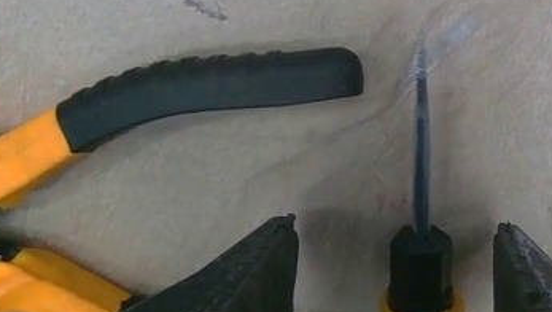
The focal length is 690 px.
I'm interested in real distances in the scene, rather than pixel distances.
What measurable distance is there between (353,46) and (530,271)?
61mm

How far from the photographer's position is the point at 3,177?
15.1cm

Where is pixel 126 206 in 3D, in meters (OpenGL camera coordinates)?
(-0.033, -0.011, -0.167)

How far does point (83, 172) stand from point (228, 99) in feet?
0.15

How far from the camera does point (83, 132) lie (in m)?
0.14

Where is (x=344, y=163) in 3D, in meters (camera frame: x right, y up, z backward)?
(0.016, -0.002, -0.152)

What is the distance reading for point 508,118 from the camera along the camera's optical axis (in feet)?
0.46

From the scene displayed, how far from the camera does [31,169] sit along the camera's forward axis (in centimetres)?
15.0

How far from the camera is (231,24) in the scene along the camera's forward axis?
146mm

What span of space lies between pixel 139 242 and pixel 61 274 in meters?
0.02

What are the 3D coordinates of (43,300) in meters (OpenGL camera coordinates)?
(-0.049, -0.031, -0.164)

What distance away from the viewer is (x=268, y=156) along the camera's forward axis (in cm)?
15.6

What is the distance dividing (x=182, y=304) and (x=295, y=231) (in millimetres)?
48

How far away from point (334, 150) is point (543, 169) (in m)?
0.05

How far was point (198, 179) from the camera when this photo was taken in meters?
0.16

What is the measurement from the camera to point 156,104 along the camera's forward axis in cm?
14.0

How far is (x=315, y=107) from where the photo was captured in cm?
14.9
